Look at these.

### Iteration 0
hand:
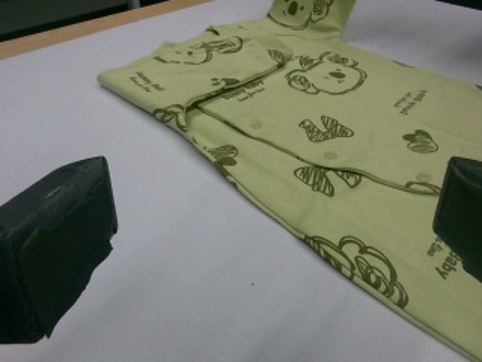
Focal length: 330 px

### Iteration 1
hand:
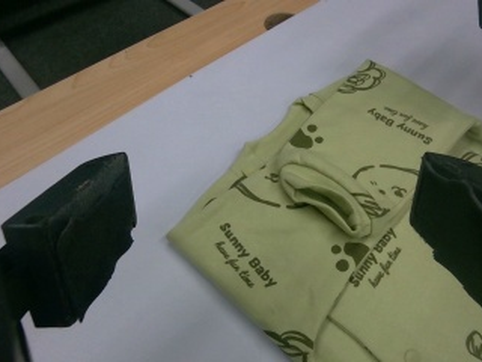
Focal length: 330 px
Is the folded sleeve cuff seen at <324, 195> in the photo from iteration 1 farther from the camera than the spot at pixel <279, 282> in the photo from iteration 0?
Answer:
yes
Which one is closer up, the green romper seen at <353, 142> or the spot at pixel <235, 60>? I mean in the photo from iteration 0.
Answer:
green romper seen at <353, 142>
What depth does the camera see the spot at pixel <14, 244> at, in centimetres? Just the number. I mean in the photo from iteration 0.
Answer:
5.5
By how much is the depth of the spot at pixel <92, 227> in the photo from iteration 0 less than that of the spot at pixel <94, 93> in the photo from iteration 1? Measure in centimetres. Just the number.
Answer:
23.8
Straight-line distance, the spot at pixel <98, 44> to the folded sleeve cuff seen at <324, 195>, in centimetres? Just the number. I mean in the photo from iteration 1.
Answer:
148.2
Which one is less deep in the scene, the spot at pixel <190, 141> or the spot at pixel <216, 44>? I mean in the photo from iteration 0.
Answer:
spot at pixel <190, 141>
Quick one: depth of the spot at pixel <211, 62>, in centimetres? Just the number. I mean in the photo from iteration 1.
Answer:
30.9
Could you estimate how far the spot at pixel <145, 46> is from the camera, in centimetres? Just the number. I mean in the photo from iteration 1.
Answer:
35.3
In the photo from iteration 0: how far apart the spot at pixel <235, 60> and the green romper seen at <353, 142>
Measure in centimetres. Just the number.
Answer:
14.7
